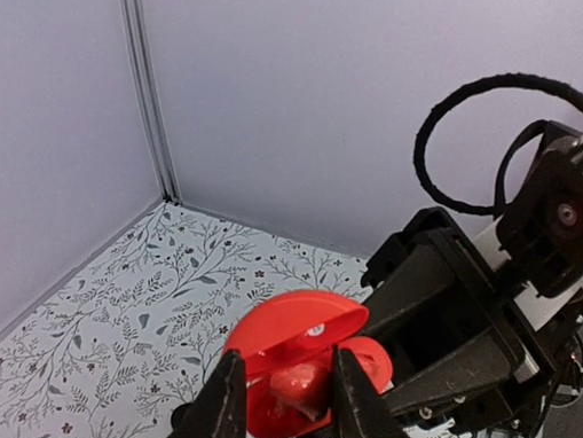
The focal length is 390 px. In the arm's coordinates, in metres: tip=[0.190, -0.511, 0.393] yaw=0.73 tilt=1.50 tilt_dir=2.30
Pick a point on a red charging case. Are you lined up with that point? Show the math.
Red charging case: pixel (297, 326)
Going straight down, the gripper lands at: (289, 370)
Offset right in the image ≈ 0.002 m
Offset up in the image ≈ 0.011 m
Image right, in the arm's axes = (cos(yaw), sin(yaw)) = (cos(0.73), sin(0.73)) = (0.745, 0.667)
Image up, in the arm's axes = (-sin(yaw), cos(yaw)) = (-0.667, 0.745)
Move = offset right × image right + offset up × image up = 0.002 × (0.745, 0.667) + 0.011 × (-0.667, 0.745) = (-0.006, 0.010) m
New position = tip + move = (0.190, -0.511) + (-0.006, 0.010) = (0.184, -0.501) m
Length of the move = √((-0.006)² + 0.010²) = 0.012 m
Lined up (within 0.02 m)? 0.012 < 0.02, so yes
